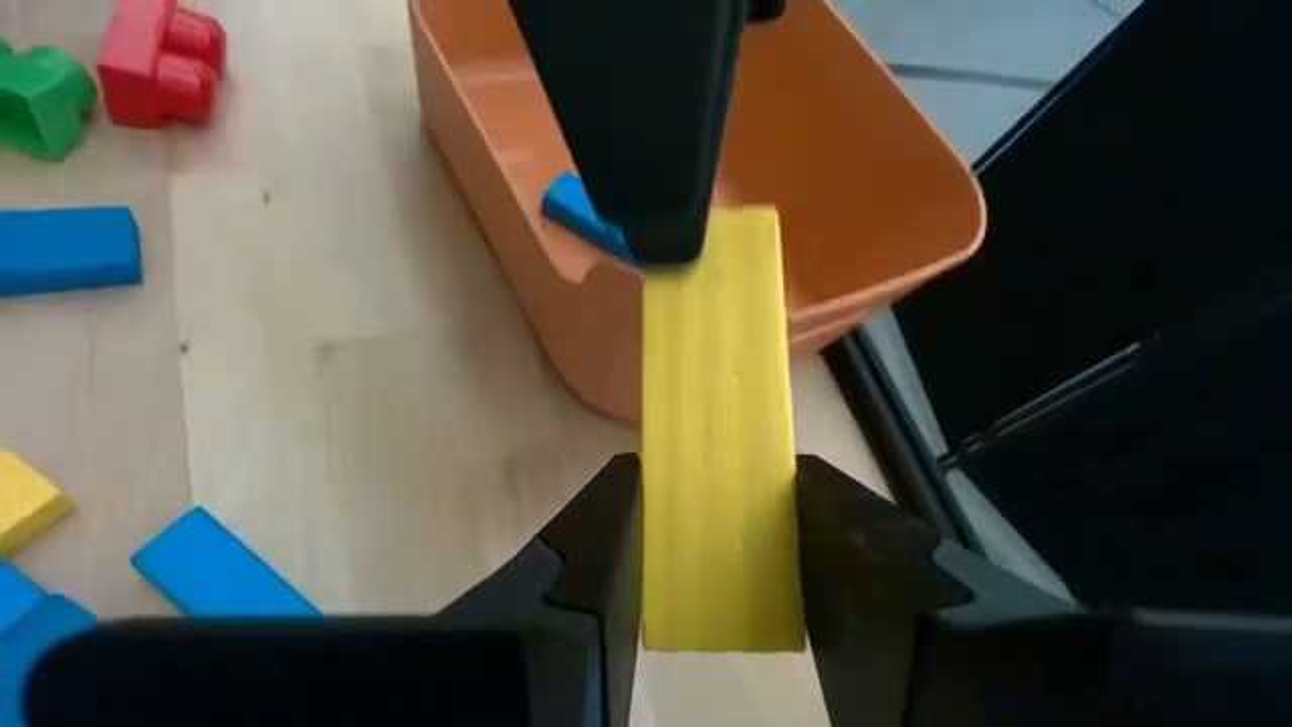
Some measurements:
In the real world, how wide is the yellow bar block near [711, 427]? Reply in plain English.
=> 0.024 meters
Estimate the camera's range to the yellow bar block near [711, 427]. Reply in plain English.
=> 0.103 meters, roughly.
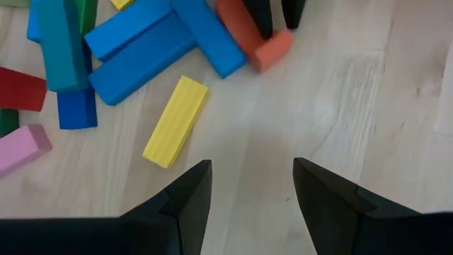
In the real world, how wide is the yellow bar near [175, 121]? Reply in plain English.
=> 0.026 meters
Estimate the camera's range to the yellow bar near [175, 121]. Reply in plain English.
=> 0.180 meters, roughly.
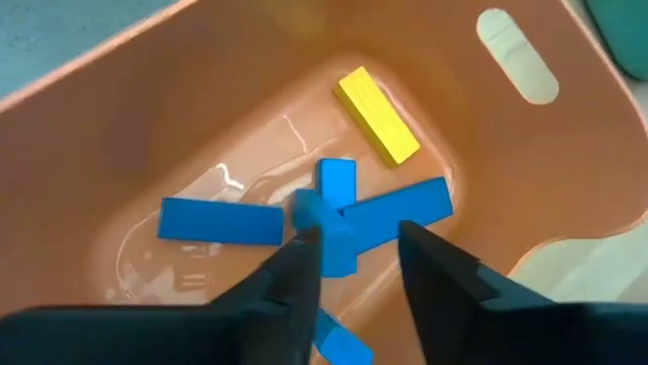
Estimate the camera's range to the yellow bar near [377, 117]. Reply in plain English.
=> 0.232 meters, roughly.
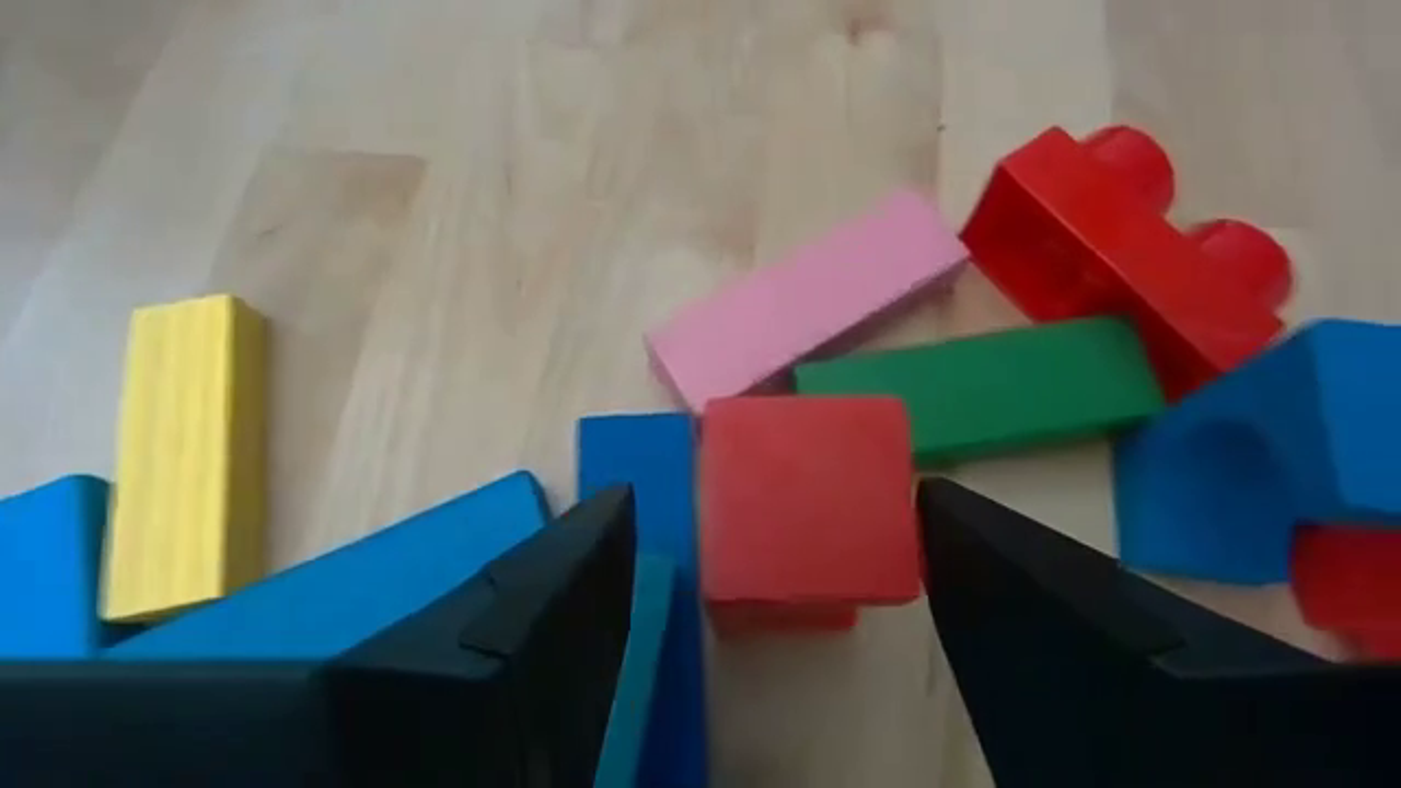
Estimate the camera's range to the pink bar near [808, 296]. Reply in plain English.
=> 0.162 meters, roughly.
